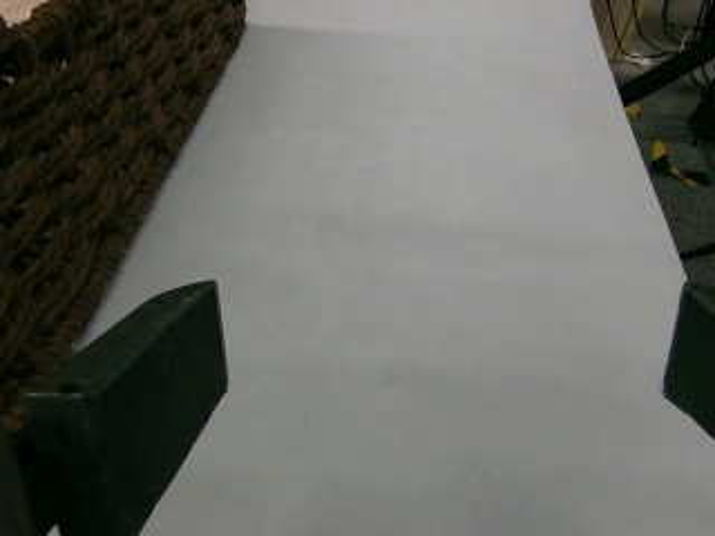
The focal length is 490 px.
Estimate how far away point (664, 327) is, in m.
0.174
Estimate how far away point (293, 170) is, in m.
0.219
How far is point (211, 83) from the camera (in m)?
0.251
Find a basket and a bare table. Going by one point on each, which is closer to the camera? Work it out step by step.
Basket: pixel (50, 168), depth ≈ 14.7 cm
Bare table: pixel (421, 224), depth ≈ 20.1 cm
Comparison: 14.7 < 20.1
Closer: basket
